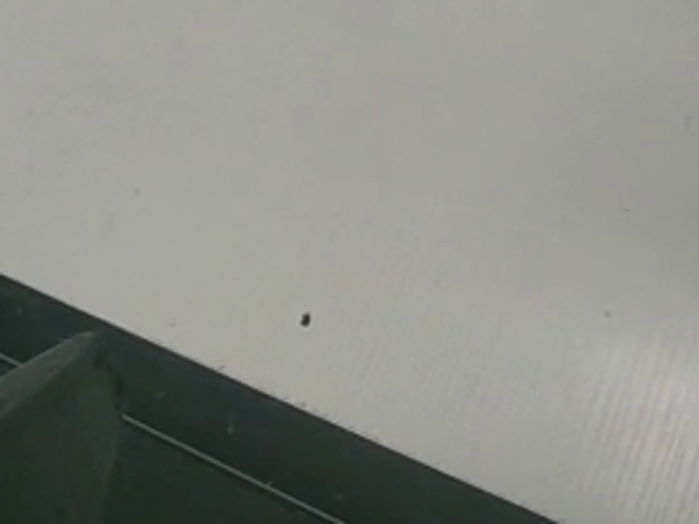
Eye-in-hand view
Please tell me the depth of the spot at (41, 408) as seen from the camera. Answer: 5 inches.
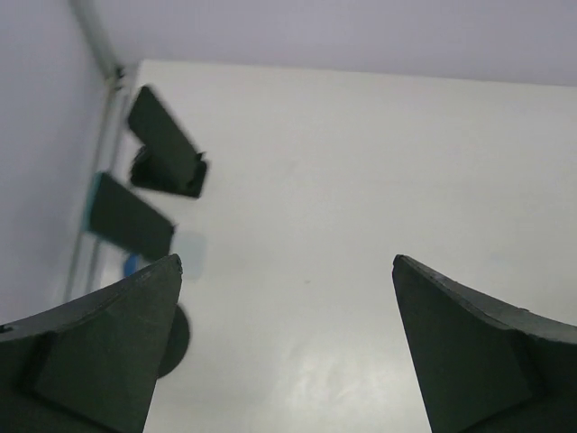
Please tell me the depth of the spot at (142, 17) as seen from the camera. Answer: 23 inches.
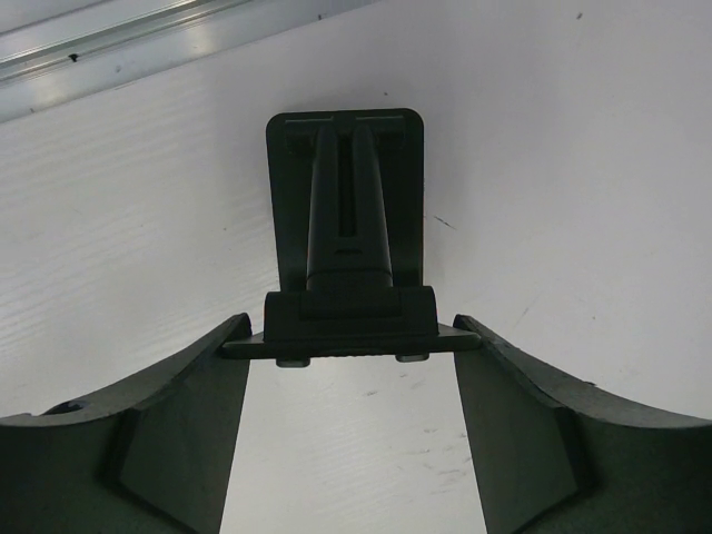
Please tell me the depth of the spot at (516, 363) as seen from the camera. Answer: 4 inches.
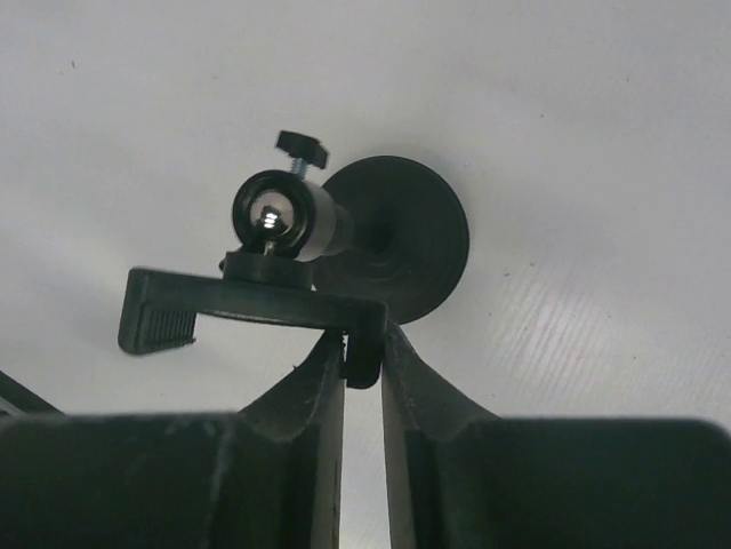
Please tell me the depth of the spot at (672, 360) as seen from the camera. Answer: 10 inches.
